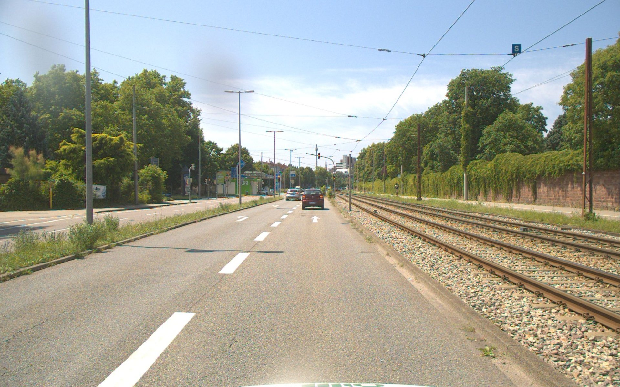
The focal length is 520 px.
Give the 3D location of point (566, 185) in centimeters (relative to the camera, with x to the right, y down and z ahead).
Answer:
(1516, -30, 3141)

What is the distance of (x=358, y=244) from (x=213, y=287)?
257 inches

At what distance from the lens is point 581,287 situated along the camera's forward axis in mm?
7672

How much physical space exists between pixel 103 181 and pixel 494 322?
4547 cm

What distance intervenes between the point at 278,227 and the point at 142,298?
508 inches

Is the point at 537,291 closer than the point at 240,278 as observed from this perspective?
Yes

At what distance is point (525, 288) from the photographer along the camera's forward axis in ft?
24.3

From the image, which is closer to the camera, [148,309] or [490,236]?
[148,309]

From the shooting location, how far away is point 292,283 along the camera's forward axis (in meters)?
8.10

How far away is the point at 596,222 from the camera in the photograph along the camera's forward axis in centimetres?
1768

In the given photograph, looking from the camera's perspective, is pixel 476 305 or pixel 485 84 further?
pixel 485 84

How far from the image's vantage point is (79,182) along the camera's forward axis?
43.5m

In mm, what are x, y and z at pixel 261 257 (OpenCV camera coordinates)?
(-1148, 1383, 11208)

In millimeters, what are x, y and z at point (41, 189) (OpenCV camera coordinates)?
(-20177, -70, 38405)

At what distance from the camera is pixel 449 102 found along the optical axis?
6080 cm

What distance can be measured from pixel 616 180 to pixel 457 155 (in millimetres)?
32938

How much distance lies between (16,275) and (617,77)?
2357cm

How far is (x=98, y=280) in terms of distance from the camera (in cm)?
826

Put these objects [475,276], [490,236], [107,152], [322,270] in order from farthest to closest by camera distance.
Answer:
1. [107,152]
2. [490,236]
3. [322,270]
4. [475,276]

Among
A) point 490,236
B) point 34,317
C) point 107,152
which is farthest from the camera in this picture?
point 107,152

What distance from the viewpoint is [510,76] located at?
200 ft

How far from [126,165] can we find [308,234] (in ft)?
117

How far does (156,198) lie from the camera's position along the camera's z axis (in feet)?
187
